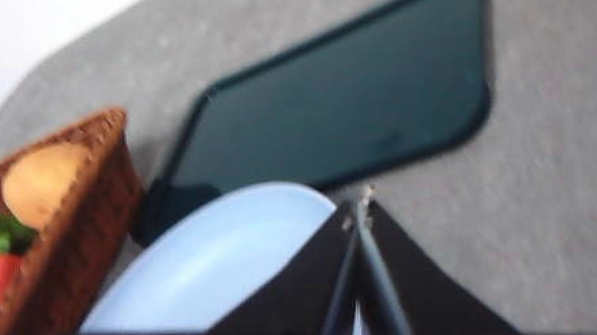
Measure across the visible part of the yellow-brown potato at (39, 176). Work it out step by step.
True size ≈ 5.7 cm
Edges: (16, 218), (58, 144)
Size in pixels = √((58 - 16)² + (218 - 144)²) = 85 px
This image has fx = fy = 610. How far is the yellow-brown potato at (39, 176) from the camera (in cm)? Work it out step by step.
Depth = focal length × true size / size in pixels = 610 × 5.7 / 85 = 40.9 cm
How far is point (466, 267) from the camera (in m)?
0.26
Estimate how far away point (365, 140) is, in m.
0.34
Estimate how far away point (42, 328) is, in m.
0.35
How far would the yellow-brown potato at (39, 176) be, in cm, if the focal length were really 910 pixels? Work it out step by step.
Depth = focal length × true size / size in pixels = 910 × 5.7 / 85 = 61.0 cm
